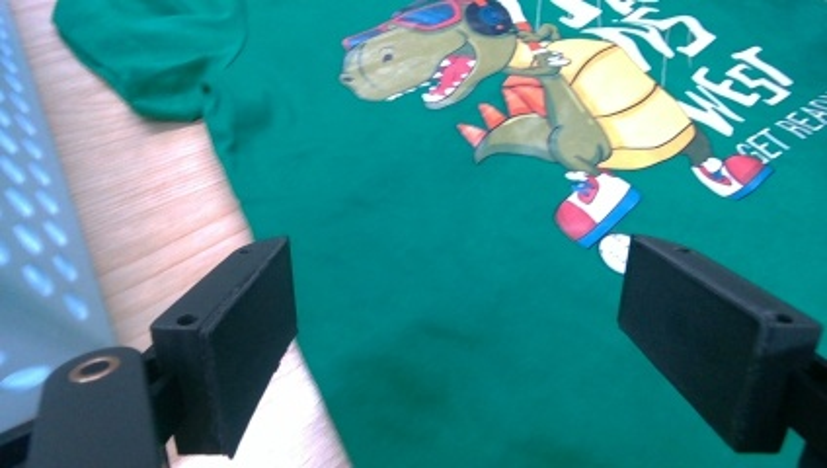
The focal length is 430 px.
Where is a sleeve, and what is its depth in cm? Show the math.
Location: (153, 43)
Edge pixels: (80, 60), (233, 60)
Size in the image = 233 - 80 = 153 px
Physical size ≈ 8.0 cm
Distance = focal length * physical size / size in the image = 430 * 8.0 / 153 = 22.5 cm
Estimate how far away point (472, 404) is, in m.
0.127
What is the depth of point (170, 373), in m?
0.062
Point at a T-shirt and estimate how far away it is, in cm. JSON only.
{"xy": [457, 139], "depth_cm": 18.5}
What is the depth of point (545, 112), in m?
0.196
